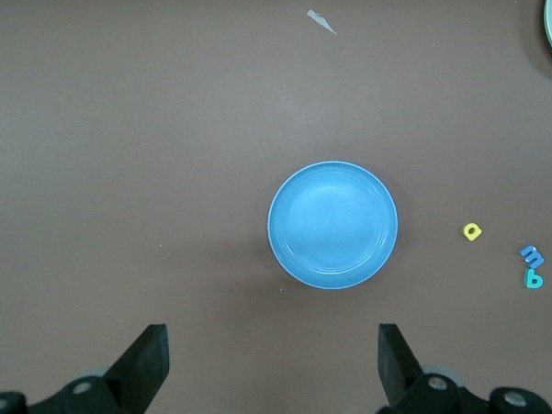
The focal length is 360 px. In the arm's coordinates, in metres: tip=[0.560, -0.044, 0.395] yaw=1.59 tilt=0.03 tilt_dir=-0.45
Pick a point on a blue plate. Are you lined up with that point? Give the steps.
Blue plate: pixel (333, 217)
Where the gripper would land: (294, 207)
Error right in the image ~ 0.061 m
Error up in the image ~ -0.016 m
Image right, in the arm's axes = (cos(yaw), sin(yaw)) = (cos(1.59), sin(1.59)) = (-0.019, 1.000)
Image up, in the arm's axes = (-sin(yaw), cos(yaw)) = (-1.000, -0.019)
Move = error right * image right + error up * image up = 0.061 * (-0.019, 1.000) + (-0.016) * (-1.000, -0.019) = (0.015, 0.061) m
Target = tip + move = (0.560, -0.044) + (0.015, 0.061) = (0.575, 0.017) m
Length of the move = sqrt(0.015**2 + 0.061**2) = 0.063 m
Lined up (within 0.02 m)? 0.063 >= 0.02, so no
